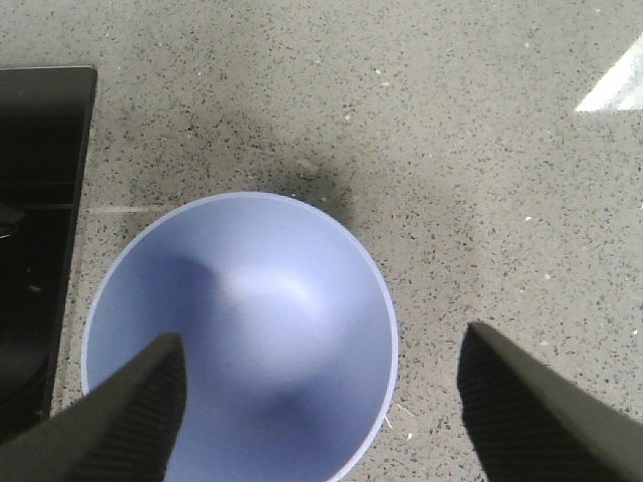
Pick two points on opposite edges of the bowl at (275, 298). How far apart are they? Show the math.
Actual size ≈ 14.6 cm
Opposite edges: (83, 337), (397, 337)
Apparent size = 397 − 83 = 314 px
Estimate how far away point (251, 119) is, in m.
0.34
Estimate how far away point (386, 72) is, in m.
0.35
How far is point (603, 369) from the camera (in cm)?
28.8
